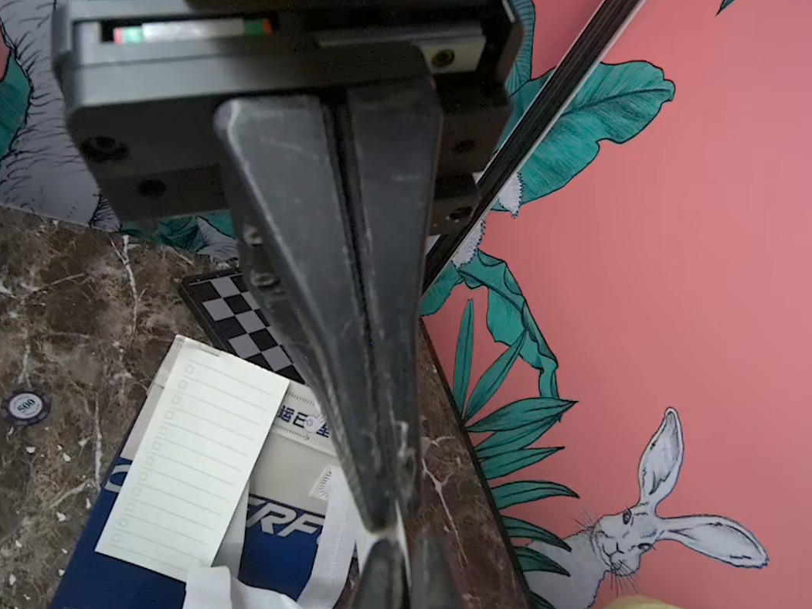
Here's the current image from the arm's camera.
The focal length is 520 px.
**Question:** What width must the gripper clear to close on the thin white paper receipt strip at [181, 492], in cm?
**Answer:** 7.1 cm

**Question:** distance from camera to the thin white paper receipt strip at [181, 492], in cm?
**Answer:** 33.2 cm

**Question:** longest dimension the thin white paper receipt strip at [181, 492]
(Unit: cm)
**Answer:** 13.7 cm

